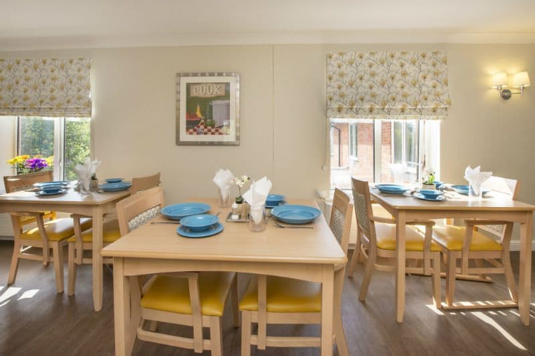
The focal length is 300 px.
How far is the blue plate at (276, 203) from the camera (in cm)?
198.2
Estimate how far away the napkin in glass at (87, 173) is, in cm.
246.1
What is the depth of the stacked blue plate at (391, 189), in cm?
243.0
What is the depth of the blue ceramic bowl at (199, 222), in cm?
149.7
